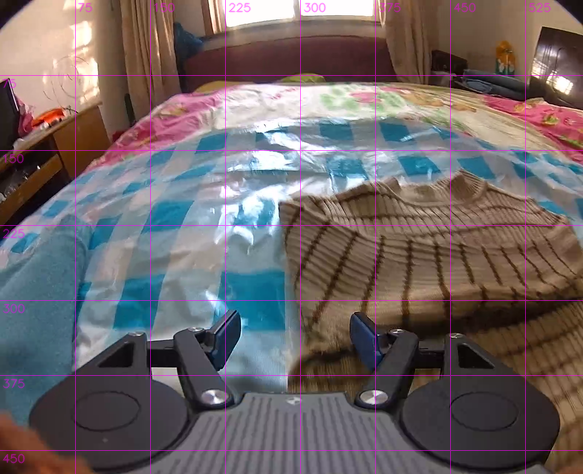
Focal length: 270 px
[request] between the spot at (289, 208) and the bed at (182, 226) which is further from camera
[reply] the bed at (182, 226)
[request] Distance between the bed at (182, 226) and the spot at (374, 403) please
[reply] 27 centimeters
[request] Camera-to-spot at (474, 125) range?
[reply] 56 centimeters
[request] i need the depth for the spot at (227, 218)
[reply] 28 centimeters
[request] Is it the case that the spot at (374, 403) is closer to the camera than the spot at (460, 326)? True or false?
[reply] true
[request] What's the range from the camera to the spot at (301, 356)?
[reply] 16 centimeters
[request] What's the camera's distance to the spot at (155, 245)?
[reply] 26 centimeters
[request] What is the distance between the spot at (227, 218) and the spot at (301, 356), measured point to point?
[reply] 17 centimeters
